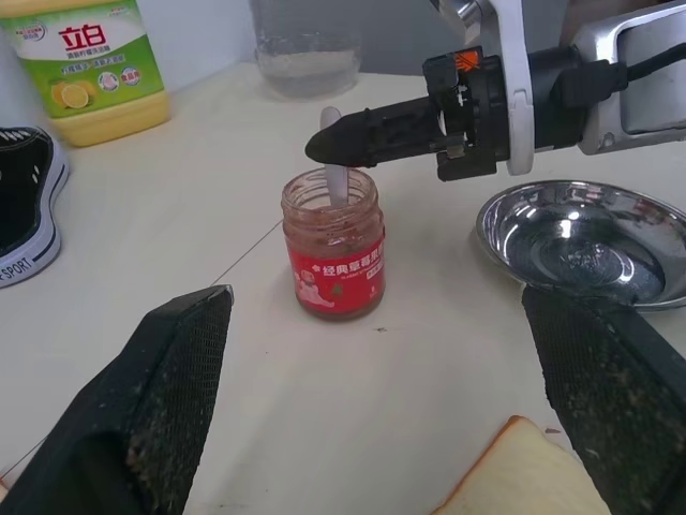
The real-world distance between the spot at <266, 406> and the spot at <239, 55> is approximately 77.2 cm.
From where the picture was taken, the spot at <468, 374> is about 22.8 cm away.
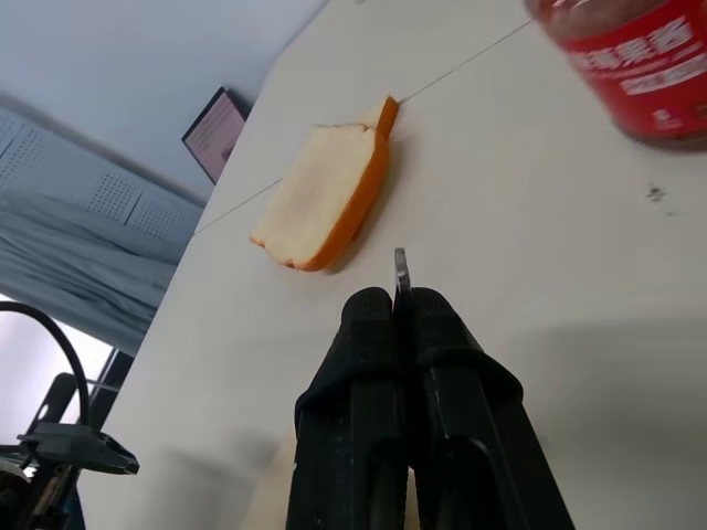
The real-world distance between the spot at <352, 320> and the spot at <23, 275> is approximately 138.8 cm.
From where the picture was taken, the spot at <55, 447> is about 19.6 cm away.
